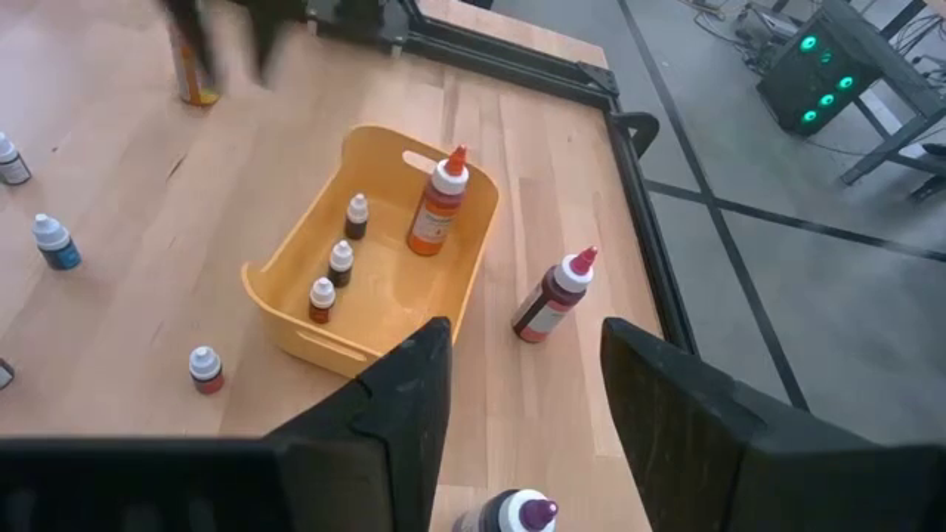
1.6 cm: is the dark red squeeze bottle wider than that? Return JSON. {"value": true}
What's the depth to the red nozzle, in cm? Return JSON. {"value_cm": 37.9}
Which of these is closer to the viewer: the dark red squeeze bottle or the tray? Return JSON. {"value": "tray"}
